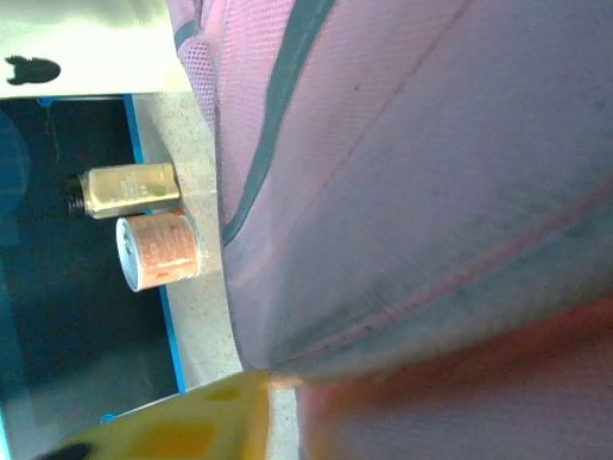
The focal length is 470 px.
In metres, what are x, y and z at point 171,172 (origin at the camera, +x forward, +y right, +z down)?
(0.498, -0.142, -0.061)

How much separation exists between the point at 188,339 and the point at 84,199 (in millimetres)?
211

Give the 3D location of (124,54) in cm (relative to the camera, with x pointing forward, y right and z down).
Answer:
(42.4, -16.5, -15.9)

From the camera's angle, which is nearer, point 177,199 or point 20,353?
point 177,199

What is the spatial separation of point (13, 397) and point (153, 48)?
455 mm

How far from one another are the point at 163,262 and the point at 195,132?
0.13 meters

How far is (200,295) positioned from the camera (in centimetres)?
50.6

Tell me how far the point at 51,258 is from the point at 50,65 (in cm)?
28.9

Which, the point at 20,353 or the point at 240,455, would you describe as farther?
the point at 20,353

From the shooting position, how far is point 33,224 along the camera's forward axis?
597 millimetres

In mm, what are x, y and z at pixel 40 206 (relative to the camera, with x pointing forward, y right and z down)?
(601, -336, -30)

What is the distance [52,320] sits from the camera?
606 millimetres

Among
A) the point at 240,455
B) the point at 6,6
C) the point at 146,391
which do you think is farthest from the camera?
the point at 146,391

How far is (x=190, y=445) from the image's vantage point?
0.07 m

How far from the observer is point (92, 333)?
24.83 inches

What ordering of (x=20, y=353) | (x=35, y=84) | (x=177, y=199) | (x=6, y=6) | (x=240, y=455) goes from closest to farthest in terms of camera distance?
(x=240, y=455) < (x=6, y=6) < (x=35, y=84) < (x=177, y=199) < (x=20, y=353)

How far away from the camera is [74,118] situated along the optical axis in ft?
2.06

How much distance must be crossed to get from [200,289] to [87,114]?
1.037 feet

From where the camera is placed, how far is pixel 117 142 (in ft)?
2.16

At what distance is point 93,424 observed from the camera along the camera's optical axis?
0.63m

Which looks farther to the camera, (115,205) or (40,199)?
(40,199)

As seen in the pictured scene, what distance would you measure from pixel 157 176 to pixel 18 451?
39.3 cm

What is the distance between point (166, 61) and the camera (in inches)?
17.84
